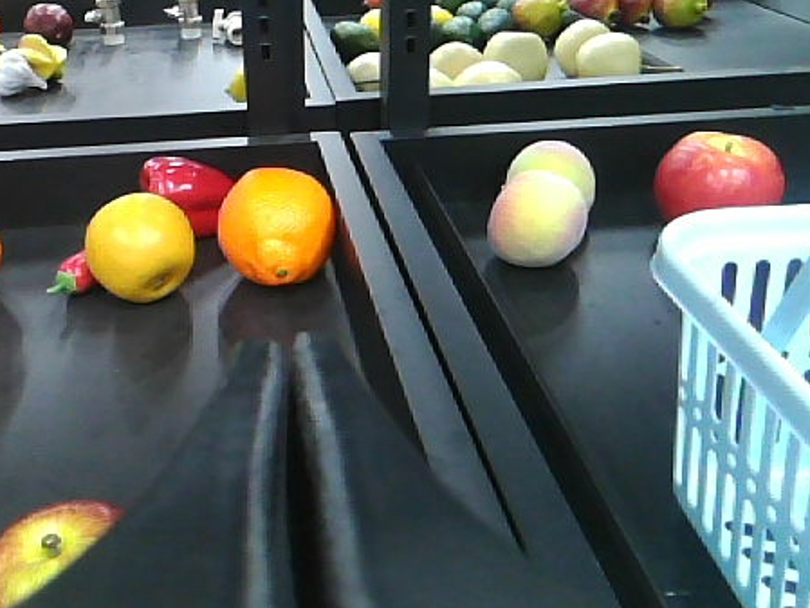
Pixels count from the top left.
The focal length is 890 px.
In the picture, is moving to the pinkish-red apple from the centre a move towards or away from the right edge?
away from

Sorting detections by x descending, would the pinkish-red apple come after or before an object sitting exactly at the image centre?
after

